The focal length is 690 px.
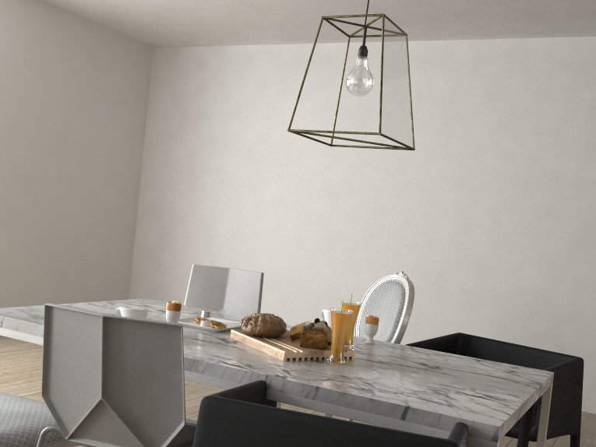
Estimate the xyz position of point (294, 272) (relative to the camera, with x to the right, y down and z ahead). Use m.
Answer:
(-0.02, 0.38, 5.31)

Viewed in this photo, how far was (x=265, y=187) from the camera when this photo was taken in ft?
18.0

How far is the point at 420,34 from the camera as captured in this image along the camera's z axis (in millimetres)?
4776

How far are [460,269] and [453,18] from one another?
1.64 meters

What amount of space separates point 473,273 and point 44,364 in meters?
3.48

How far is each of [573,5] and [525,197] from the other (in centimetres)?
124

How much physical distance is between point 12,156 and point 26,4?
106 cm

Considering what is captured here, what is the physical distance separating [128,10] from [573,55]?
3072 mm

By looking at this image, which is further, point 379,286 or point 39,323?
point 379,286

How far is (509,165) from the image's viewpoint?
15.0 feet

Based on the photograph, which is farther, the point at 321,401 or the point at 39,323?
the point at 39,323

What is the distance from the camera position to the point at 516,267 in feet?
14.8

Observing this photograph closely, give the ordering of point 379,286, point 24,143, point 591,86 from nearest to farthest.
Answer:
1. point 379,286
2. point 591,86
3. point 24,143

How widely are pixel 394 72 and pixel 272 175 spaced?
11.1 ft

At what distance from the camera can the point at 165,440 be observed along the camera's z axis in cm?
160

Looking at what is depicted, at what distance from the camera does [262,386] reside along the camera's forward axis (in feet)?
5.86

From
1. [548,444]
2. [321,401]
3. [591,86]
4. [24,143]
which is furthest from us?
[24,143]

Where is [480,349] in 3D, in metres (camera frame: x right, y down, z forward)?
(0.78, 0.54, 2.90)

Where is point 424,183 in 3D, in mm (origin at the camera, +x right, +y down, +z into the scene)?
(895, -282, 4851)

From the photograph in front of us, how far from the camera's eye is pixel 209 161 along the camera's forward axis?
5.74 m

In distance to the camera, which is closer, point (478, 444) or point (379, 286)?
point (478, 444)

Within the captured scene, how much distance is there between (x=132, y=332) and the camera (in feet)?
5.14

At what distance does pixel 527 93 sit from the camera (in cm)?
455
